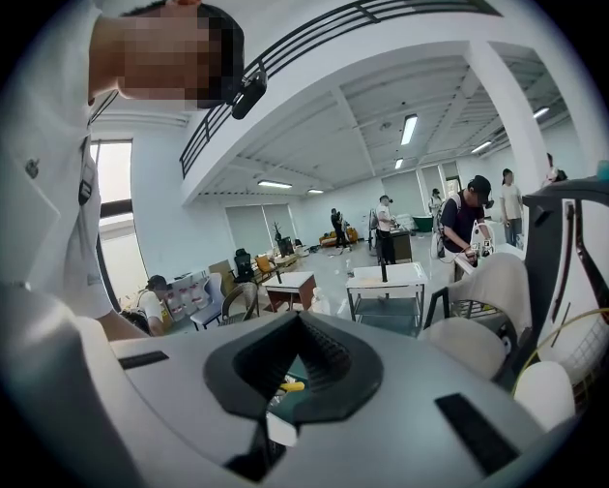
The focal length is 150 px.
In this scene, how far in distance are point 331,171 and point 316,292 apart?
4498 mm

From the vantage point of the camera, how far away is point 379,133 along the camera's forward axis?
240.4cm

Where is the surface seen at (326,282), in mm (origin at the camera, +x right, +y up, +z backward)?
(490, -862, -3211)

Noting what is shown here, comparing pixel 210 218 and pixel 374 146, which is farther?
pixel 210 218

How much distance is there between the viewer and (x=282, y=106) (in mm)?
1164

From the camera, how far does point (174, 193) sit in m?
2.783

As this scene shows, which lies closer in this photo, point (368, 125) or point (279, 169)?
point (368, 125)

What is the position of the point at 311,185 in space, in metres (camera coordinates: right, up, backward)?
(0.249, 1.986, -4.730)

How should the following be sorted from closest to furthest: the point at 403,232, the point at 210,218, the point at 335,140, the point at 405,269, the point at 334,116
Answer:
the point at 405,269
the point at 334,116
the point at 335,140
the point at 403,232
the point at 210,218

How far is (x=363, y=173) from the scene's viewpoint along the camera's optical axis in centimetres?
483.3

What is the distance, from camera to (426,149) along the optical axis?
10.469 feet

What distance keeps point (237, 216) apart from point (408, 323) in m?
4.883

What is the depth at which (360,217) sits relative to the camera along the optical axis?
5.226 metres

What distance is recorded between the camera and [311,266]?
14.586ft

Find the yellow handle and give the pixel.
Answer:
(291,385)

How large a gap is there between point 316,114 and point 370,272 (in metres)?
2.241

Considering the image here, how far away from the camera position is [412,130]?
5.790 ft

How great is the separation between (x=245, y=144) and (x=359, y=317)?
260.5 cm
